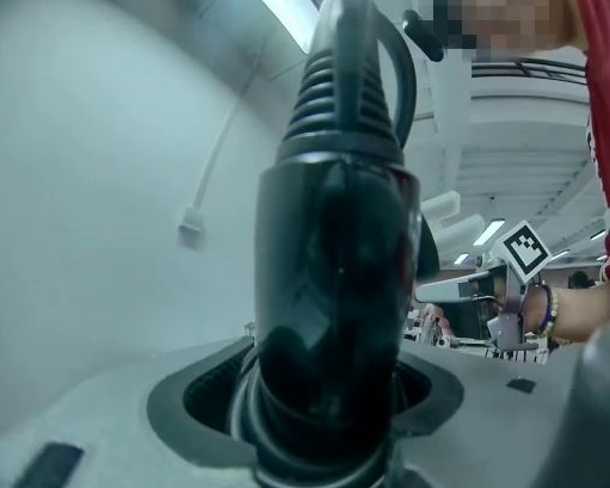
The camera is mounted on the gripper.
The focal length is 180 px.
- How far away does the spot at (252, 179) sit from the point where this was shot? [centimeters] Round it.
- 103 centimeters
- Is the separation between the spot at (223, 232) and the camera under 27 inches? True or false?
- False
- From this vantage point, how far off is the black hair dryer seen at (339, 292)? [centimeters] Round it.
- 6 centimeters
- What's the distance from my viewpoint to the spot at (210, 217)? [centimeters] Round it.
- 82 centimeters
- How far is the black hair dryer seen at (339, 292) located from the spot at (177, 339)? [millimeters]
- 913 millimeters
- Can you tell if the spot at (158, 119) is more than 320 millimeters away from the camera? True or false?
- True
